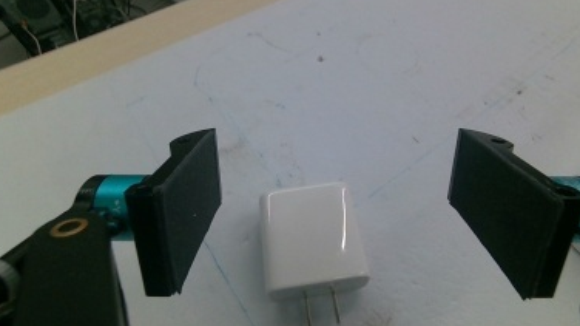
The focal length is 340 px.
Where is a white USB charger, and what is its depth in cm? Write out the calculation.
Location: (312, 238)
Endpoints: (264, 263), (363, 247)
Size in the image = sqrt((363 - 264)^2 + (263 - 247)^2) = 100 px
Physical size ≈ 4.6 cm
Distance = focal length * physical size / size in the image = 340 * 4.6 / 100 = 15.6 cm
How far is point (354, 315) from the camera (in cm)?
16.1
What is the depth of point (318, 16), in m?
0.305
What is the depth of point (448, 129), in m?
0.227
